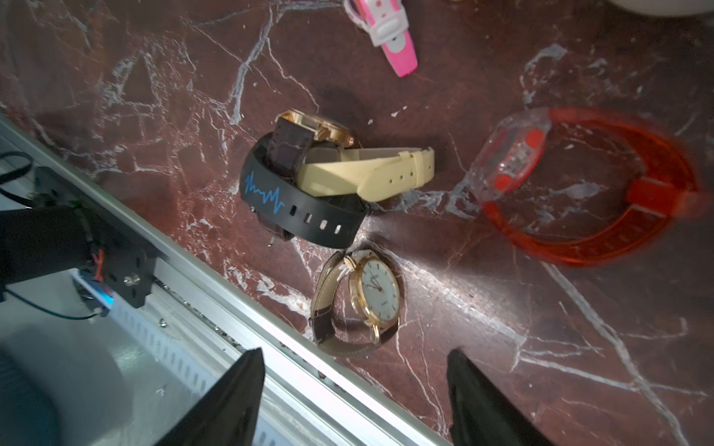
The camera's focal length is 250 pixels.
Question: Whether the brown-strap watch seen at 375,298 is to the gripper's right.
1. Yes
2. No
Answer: 1

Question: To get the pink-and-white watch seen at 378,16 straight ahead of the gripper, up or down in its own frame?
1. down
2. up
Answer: 2

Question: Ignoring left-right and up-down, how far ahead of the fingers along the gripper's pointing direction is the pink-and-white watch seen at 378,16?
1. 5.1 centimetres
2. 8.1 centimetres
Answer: 2

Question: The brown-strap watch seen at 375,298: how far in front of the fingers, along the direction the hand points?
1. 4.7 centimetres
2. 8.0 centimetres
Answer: 1

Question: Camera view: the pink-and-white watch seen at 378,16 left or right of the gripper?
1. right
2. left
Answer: 1

